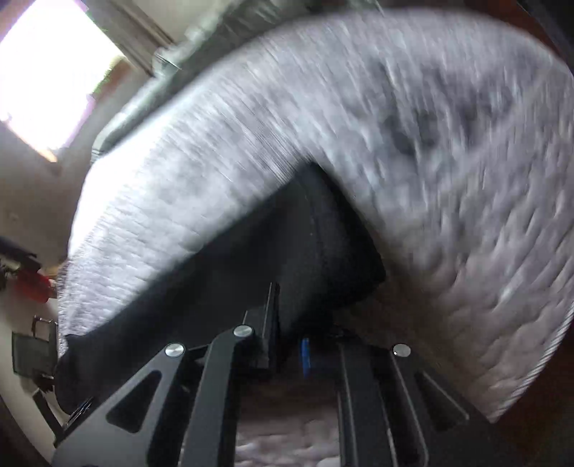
(1) What's the camera depth reading for the spot at 314,394? Reply in plain English.
Solution: Looking through the camera, the spot at 314,394 is about 4.4 inches away.
(2) The spot at 175,206 is how far from the camera? Reply in plain English.
Solution: The estimated depth of the spot at 175,206 from the camera is 9.7 inches.
(3) what is the distance from camera to the spot at 147,206 minus the distance to the spot at 259,315
Reply in plain English.
Solution: Behind the spot at 259,315, at a greater camera distance, sits the spot at 147,206, by 8.1 inches.
(4) How far is the spot at 147,206 to the spot at 433,256? Reply in plain English.
Solution: The spot at 147,206 and the spot at 433,256 are 14.3 inches apart.
(5) Range to the spot at 182,373? Reply in plain English.
Solution: The range from the camera to the spot at 182,373 is 2.1 inches.
(6) What's the depth of the spot at 260,118 in this frame? Reply in plain English.
Solution: The depth of the spot at 260,118 is 9.4 inches.
